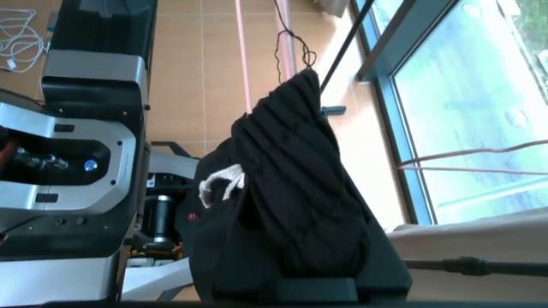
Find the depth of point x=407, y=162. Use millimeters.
It's 1468 millimeters away.
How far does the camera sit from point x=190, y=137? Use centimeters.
That's 141.8 centimeters.
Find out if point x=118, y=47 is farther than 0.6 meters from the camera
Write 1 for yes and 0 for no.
0
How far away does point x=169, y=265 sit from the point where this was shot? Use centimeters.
The depth is 97.3 centimeters.
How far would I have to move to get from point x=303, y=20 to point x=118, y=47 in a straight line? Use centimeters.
Just about 156.5 centimeters.
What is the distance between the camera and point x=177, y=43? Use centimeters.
Roughly 159.9 centimeters.
